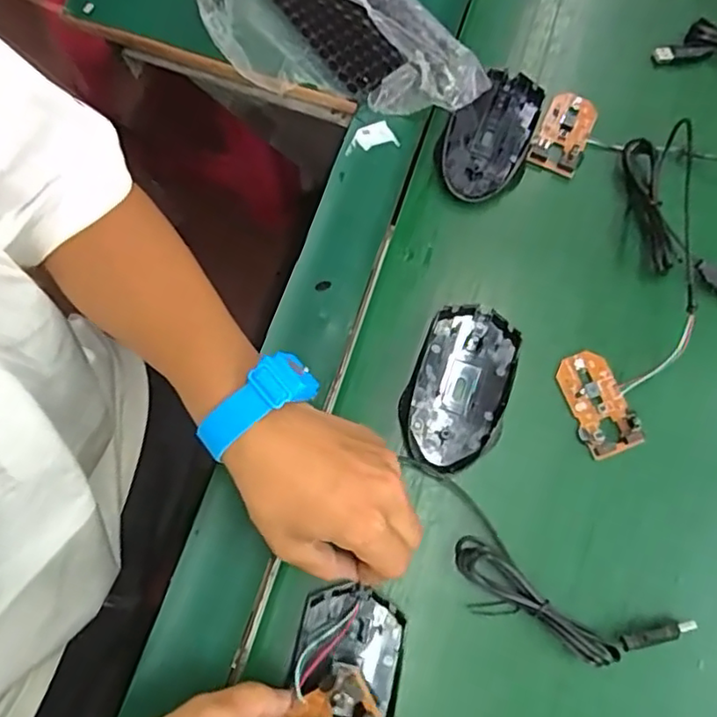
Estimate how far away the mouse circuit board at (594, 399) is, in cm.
40.9
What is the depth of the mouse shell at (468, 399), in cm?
40.9
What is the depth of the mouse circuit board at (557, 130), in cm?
46.4
